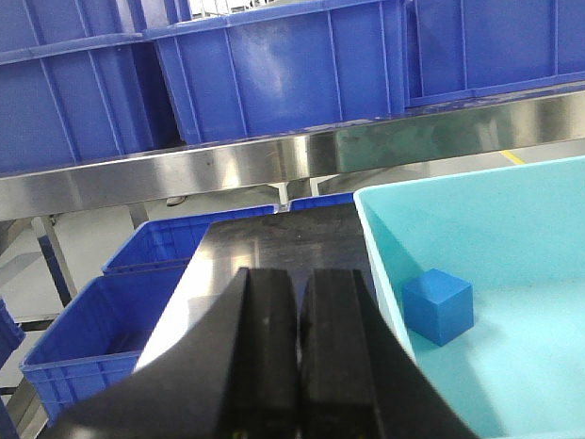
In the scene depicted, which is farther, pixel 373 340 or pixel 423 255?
pixel 423 255

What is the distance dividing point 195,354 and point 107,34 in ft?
2.114

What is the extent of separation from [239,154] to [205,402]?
1.767 feet

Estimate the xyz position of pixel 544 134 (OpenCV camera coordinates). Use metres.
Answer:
(0.303, -0.103, 0.563)

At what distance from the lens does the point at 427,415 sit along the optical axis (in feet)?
0.233

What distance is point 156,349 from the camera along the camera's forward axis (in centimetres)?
37.9

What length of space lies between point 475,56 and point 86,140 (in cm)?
58.3

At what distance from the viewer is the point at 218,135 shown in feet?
2.158

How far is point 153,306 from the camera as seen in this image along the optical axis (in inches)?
43.68

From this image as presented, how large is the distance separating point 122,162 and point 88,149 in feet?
0.269

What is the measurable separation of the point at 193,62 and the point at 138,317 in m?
0.702

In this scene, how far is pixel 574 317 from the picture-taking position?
0.335m

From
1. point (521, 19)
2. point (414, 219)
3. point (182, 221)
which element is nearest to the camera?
point (414, 219)

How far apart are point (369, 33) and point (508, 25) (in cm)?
24.1

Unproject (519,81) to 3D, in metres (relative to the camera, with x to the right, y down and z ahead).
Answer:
(0.346, -0.211, 0.711)

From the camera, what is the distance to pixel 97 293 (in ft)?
3.457

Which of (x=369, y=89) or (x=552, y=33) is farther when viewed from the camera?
(x=552, y=33)

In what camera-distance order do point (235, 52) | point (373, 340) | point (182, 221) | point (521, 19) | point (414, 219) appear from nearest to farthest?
point (373, 340) → point (414, 219) → point (235, 52) → point (521, 19) → point (182, 221)

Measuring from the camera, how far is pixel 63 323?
0.932 meters

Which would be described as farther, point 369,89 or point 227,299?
point 369,89

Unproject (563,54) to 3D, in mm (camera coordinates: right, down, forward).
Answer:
(406, -248, 697)

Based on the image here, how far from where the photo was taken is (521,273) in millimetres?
378

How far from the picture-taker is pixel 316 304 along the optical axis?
98mm
